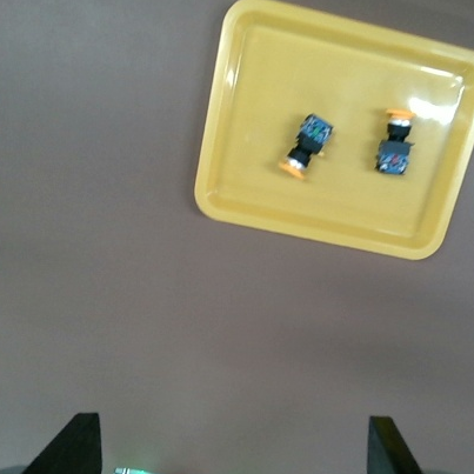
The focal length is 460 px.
Seen from the camera, the yellow tray lies at a depth of 0.564 m.
For the yellow tray, the width is 0.335 m.
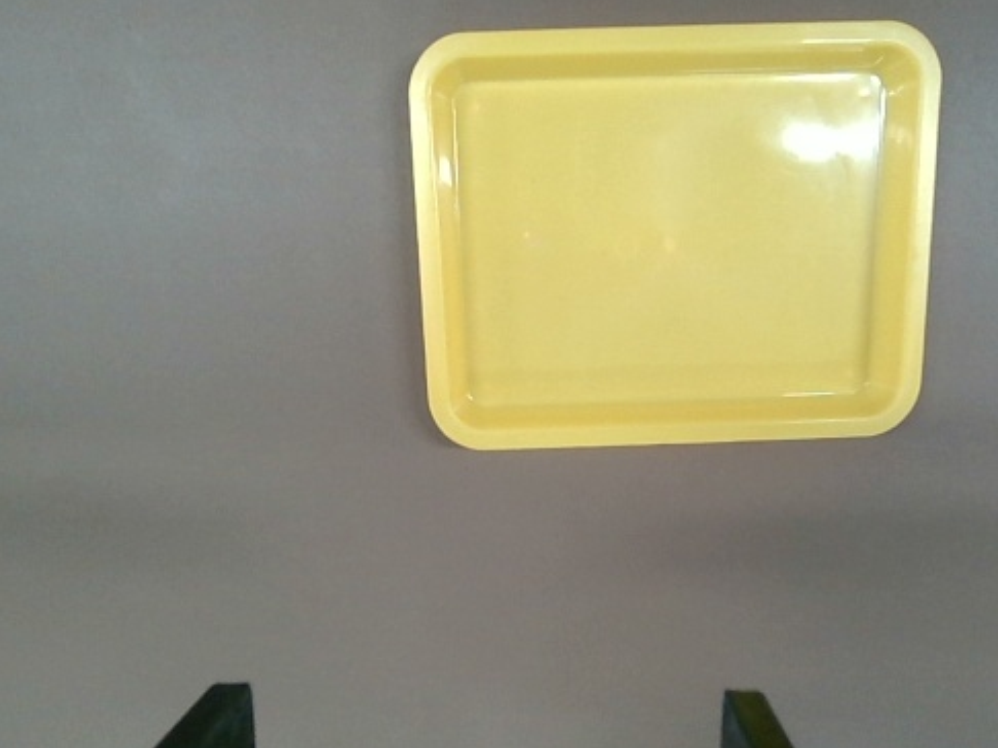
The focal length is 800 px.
Seen from the camera, the yellow tray located at (676, 216) lies at a depth of 0.538 m.
